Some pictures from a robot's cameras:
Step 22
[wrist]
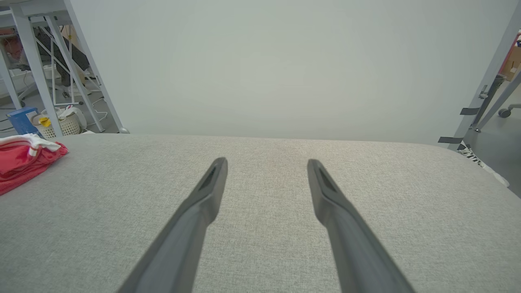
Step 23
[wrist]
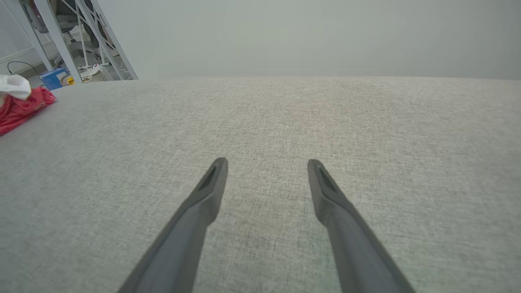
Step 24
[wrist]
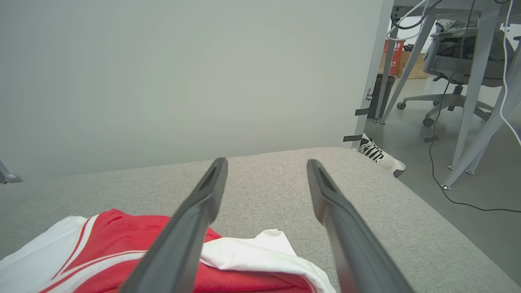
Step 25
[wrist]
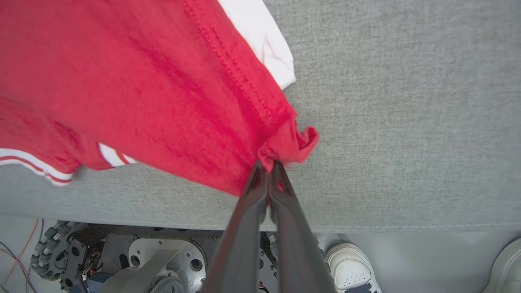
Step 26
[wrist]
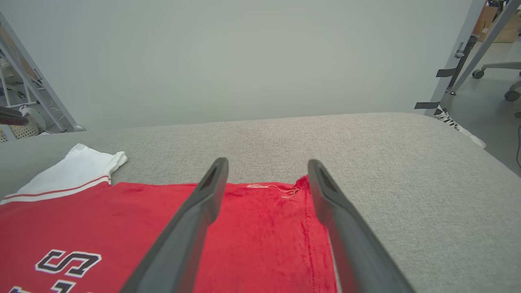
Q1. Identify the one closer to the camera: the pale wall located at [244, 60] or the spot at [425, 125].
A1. spot at [425, 125]

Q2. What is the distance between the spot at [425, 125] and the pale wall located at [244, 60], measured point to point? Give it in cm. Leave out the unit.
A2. 39.3

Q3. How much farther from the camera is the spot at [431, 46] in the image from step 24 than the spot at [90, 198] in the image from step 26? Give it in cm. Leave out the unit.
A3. 102.6

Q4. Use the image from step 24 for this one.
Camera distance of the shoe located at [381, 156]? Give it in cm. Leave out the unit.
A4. 73.1

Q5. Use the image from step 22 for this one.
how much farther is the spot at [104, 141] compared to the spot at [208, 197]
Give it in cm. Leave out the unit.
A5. 37.1

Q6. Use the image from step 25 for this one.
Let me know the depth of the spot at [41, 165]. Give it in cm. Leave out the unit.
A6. 13.9

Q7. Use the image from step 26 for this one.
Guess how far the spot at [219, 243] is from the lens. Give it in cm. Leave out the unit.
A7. 18.6

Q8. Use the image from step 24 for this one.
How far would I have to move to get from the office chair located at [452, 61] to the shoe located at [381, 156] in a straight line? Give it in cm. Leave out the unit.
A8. 98.6

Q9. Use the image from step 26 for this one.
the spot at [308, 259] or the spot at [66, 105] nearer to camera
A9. spot at [308, 259]

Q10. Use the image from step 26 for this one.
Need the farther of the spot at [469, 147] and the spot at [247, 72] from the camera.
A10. spot at [247, 72]

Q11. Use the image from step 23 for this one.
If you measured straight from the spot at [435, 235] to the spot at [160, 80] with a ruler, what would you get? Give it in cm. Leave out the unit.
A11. 34.7

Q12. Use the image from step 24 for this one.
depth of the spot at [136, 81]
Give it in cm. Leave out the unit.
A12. 48.6

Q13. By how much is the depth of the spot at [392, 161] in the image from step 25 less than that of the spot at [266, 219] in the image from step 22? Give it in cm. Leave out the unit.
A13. 13.2

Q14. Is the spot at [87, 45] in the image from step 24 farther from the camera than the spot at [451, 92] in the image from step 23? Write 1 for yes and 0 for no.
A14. 1

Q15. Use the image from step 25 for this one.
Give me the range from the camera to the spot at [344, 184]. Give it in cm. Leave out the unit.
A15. 12.4

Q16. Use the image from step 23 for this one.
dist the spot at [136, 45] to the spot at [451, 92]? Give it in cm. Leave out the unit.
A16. 70.3

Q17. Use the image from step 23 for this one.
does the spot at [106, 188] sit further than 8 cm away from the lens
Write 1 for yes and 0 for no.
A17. 1

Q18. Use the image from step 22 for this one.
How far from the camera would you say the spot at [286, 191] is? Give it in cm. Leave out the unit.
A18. 28.8

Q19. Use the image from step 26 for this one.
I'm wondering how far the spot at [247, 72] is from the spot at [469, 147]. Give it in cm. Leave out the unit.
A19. 44.5

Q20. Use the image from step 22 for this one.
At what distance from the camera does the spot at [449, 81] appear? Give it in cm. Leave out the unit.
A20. 45.6

